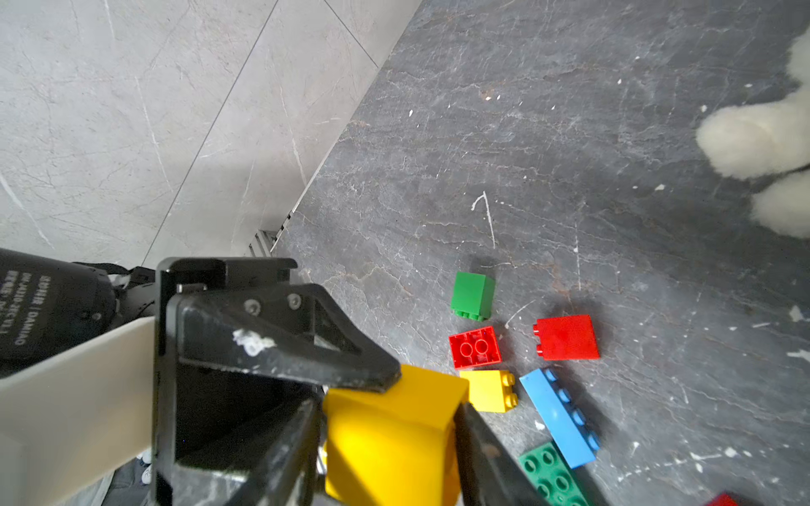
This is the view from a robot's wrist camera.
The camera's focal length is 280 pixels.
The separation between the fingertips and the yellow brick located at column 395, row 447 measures 14 mm.
